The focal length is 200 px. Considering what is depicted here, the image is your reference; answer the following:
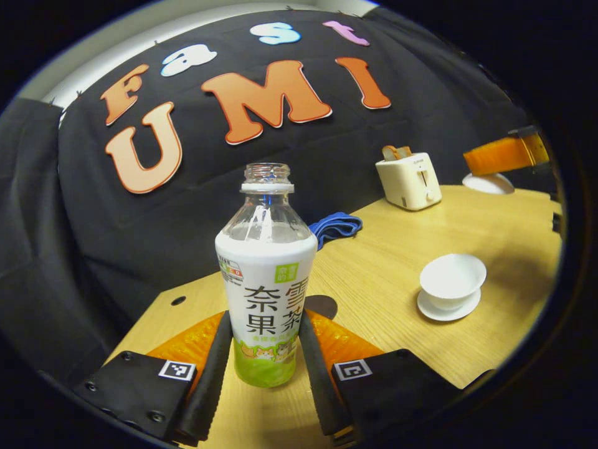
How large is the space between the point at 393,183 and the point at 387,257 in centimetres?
33.8

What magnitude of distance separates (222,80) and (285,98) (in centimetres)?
23.5

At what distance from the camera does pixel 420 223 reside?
450 millimetres

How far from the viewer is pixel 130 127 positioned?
43.9 cm

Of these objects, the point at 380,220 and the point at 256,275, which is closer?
the point at 256,275

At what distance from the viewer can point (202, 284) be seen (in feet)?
1.82

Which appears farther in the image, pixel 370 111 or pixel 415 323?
pixel 370 111

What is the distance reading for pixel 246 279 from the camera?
9.2 centimetres

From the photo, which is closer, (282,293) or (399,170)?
(282,293)

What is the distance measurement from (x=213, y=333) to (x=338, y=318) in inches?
7.74

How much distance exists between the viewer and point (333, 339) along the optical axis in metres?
0.10

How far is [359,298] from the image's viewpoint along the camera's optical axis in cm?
27.4

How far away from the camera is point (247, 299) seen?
9.7 centimetres

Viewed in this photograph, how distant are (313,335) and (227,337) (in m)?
0.05

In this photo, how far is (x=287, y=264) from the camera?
0.09 m

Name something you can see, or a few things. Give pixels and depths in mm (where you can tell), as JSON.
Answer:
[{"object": "uncapped water bottle", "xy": [265, 274]}, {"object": "dark round coaster", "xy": [324, 305], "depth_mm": 283}, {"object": "white teacup", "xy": [452, 280]}]

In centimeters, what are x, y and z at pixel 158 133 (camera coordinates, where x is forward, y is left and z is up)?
(47.3, 44.4, 35.2)

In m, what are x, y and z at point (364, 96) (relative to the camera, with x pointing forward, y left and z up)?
(0.599, -0.287, 0.560)
